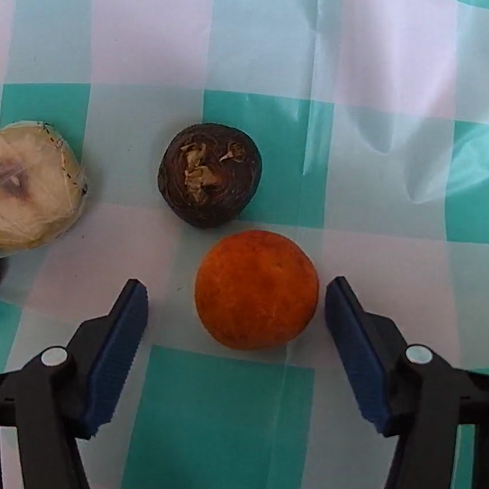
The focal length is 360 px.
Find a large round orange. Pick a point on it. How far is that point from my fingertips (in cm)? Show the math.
Where the fingertips would meet: pixel (237, 290), depth ≈ 13.1 cm
Large round orange: pixel (257, 282), depth ≈ 9.8 cm
Ahead = object depth - fingertip depth = 9.8 - 13.1 = -3.3 cm
Right of the fingertips ≈ 0.6 cm
Down from the fingertips ≈ -1.1 cm
Straight-line distance = sqrt(ahead^2 + right^2 + down^2) = sqrt((-3.3)^2 + 0.6^2 + (-1.1)^2) = 3.5 cm
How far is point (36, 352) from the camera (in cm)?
11.2
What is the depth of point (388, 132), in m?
0.145
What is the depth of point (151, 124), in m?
0.155
